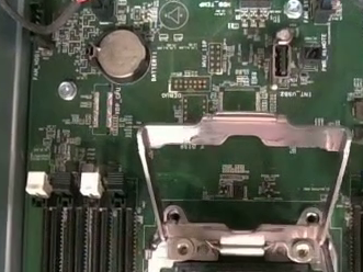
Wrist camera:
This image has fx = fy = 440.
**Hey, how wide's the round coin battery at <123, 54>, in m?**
The round coin battery at <123, 54>: about 0.024 m.

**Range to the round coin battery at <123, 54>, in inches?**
The round coin battery at <123, 54> sits about 7.0 in away.

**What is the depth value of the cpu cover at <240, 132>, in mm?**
179 mm.

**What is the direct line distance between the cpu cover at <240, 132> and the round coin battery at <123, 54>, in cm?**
Just about 5.8 cm.

